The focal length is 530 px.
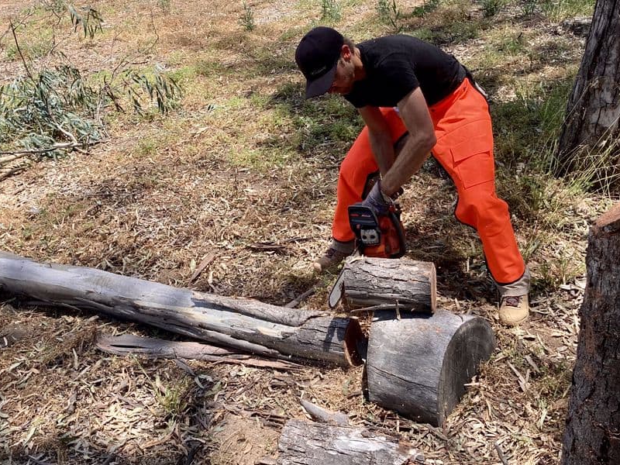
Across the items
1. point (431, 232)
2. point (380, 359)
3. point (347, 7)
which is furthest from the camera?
point (347, 7)

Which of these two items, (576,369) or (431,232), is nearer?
(576,369)

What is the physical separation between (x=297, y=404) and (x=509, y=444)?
1.01 m

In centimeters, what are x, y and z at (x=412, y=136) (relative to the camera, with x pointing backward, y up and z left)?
(-270, 49, -52)

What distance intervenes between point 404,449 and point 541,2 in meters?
6.85

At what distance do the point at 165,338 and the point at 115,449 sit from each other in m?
0.76

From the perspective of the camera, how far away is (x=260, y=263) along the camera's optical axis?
3757mm

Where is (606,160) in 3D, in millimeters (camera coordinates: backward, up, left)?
(-3562, 481, -1989)

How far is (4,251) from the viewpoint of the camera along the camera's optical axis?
3.85 m

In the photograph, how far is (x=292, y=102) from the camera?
592cm

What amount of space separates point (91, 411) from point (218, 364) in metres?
0.69

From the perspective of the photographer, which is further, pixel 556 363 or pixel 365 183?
pixel 365 183

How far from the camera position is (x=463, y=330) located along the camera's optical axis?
2432mm

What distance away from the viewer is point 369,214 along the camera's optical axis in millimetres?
2820

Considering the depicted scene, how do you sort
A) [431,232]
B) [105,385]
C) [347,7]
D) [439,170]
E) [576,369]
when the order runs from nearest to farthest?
[576,369], [105,385], [431,232], [439,170], [347,7]

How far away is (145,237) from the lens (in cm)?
416

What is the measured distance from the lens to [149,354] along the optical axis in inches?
121

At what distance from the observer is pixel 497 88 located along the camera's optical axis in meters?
5.27

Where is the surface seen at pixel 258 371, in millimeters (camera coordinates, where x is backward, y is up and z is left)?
(-2904, -758, 281)

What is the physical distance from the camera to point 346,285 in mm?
2614

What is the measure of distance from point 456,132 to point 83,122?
4376mm

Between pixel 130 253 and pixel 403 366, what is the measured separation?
8.00 feet

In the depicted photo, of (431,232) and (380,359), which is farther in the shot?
(431,232)
